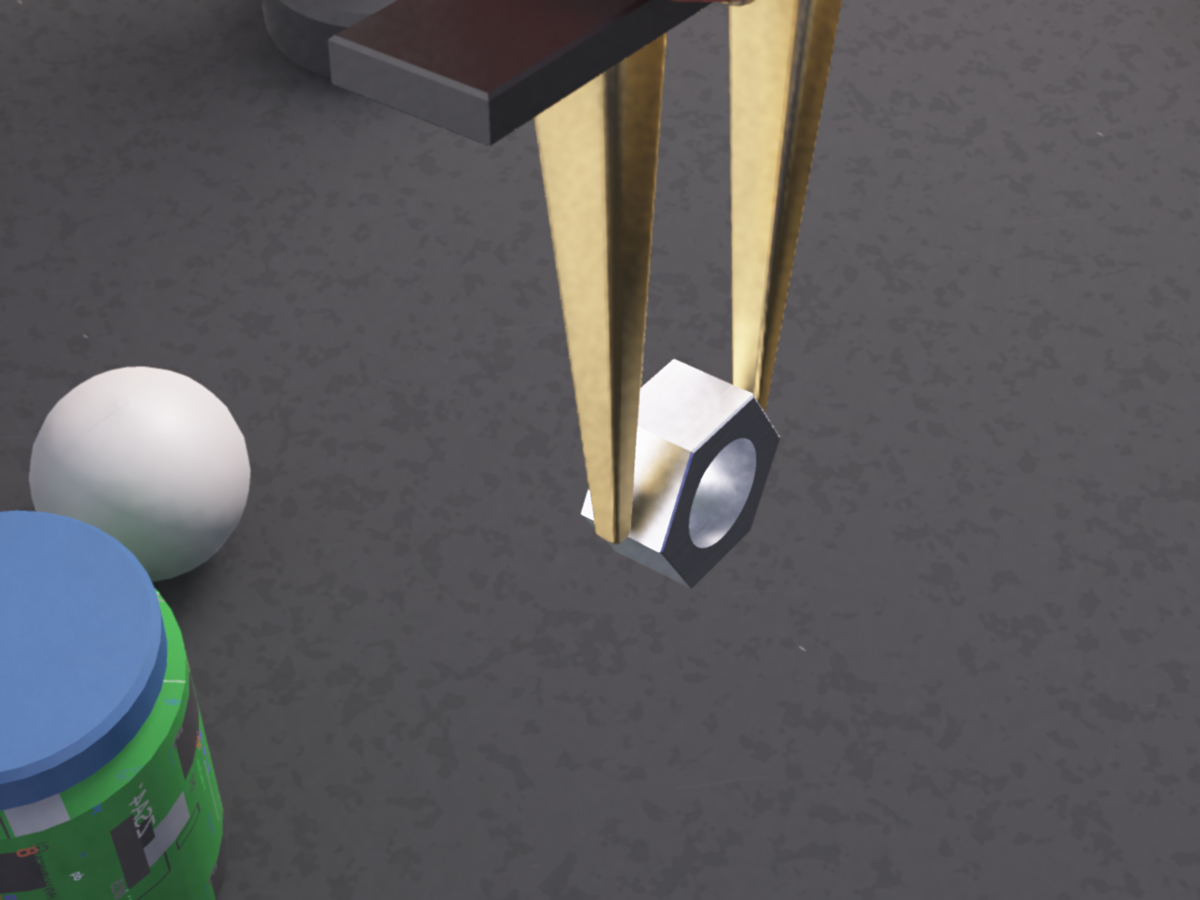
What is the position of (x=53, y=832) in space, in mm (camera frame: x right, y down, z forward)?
(-131, 91, 503)

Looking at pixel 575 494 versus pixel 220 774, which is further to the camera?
pixel 575 494

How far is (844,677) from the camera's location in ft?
2.12

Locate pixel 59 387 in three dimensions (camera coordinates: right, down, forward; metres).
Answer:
(-0.185, -0.021, 0.720)

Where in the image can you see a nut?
(677, 465)

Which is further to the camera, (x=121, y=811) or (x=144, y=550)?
(x=144, y=550)

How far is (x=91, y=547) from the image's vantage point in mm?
530

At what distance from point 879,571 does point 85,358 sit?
28.2cm

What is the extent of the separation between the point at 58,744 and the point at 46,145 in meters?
0.37

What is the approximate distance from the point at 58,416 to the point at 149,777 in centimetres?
15.6

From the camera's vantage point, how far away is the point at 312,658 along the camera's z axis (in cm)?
64.8

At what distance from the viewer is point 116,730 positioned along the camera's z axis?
1.642 feet

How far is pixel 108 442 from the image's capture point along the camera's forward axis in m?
0.62

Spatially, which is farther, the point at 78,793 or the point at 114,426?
the point at 114,426

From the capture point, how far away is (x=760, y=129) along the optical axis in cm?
27.5

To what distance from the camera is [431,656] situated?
0.65m

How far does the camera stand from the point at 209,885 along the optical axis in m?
0.58

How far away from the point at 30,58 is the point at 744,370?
604 millimetres
